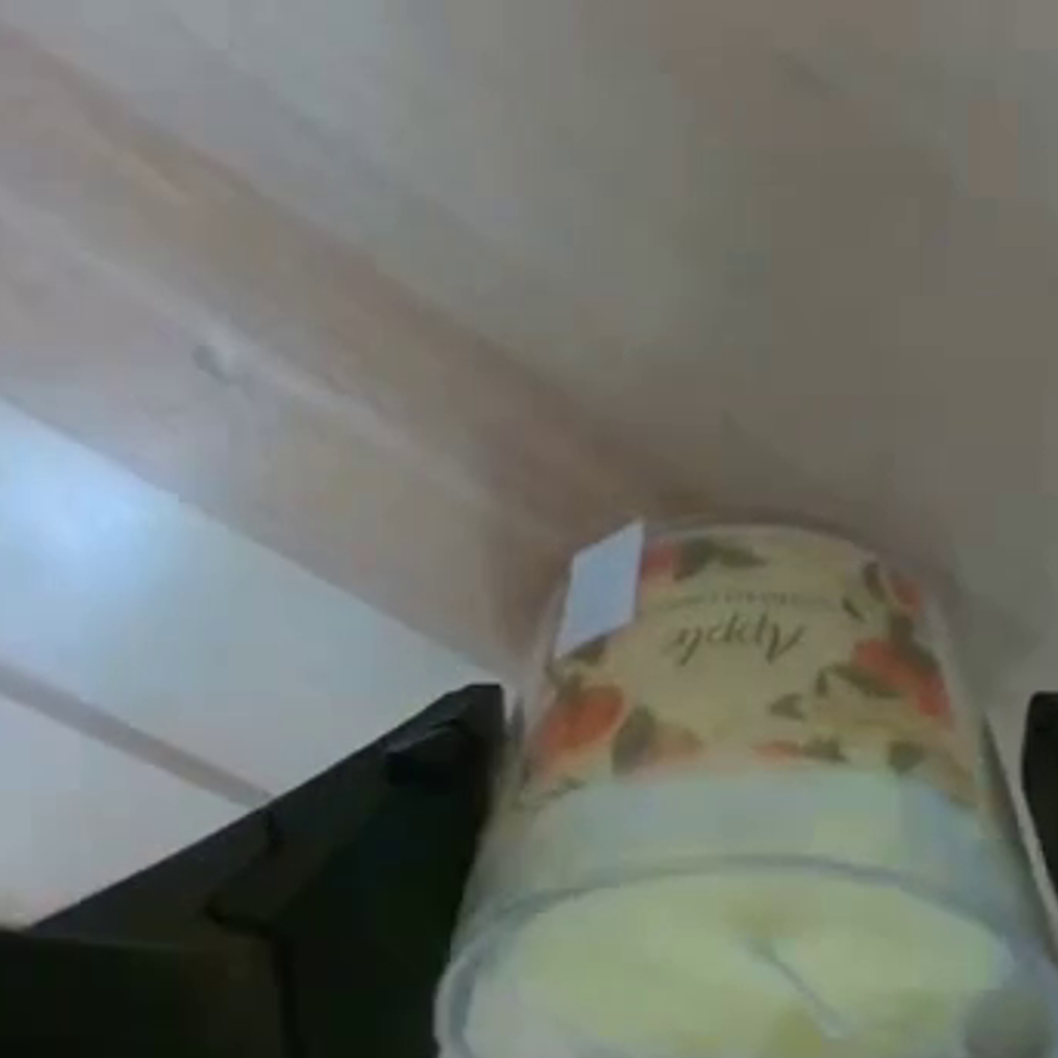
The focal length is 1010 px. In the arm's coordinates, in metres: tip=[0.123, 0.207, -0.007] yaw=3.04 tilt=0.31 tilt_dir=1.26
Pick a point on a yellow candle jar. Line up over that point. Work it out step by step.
Yellow candle jar: pixel (748, 818)
Spot straight below the gripper: (771, 727)
Offset right in the image ≈ -0.003 m
Offset up in the image ≈ 0.017 m (as if seen from straight overhead; perspective puts the point's pixel below the landing spot)
Image right, in the arm's axes = (cos(yaw), sin(yaw)) = (cos(3.04), sin(3.04)) = (-0.995, 0.101)
Image up, in the arm's axes = (-sin(yaw), cos(yaw)) = (-0.101, -0.995)
Move = offset right · image right + offset up · image up = -0.003 · (-0.995, 0.101) + 0.017 · (-0.101, -0.995) = (0.001, -0.017) m
Target = tip + move = (0.123, 0.207) + (0.001, -0.017) = (0.124, 0.190) m
Length of the move = √(0.001² + (-0.017)²) = 0.017 m
Lined up before moving (within 0.02 m)? 0.017 < 0.02, so yes
